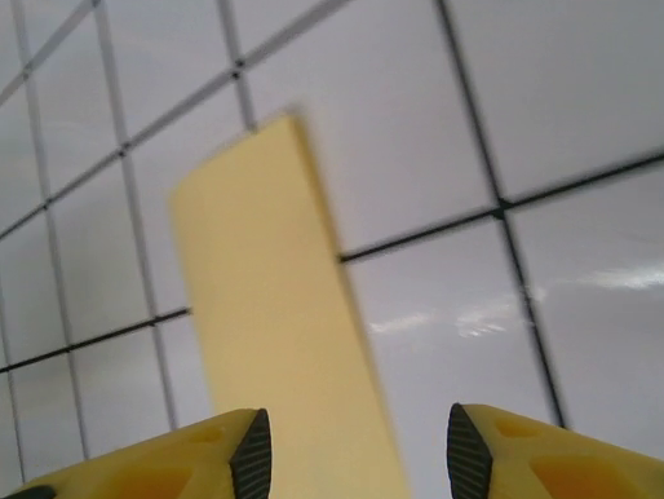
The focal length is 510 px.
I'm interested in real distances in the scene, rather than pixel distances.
straight-line distance pixel x=291, y=74 to pixel x=482, y=49 = 8.4 centimetres.
straight-line distance pixel x=575, y=73 to pixel x=380, y=286 = 9.6 centimetres.
straight-line distance pixel x=293, y=410 to pixel x=663, y=148 = 16.8 centimetres.
depth to pixel x=380, y=286 = 19.2 centimetres.
pixel x=293, y=410 vs pixel x=575, y=73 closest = Pixel x=575, y=73.
farther from lens, pixel x=215, y=268 or pixel x=663, y=148 = Pixel x=215, y=268.
distance from camera to pixel x=291, y=74 = 21.6 centimetres.
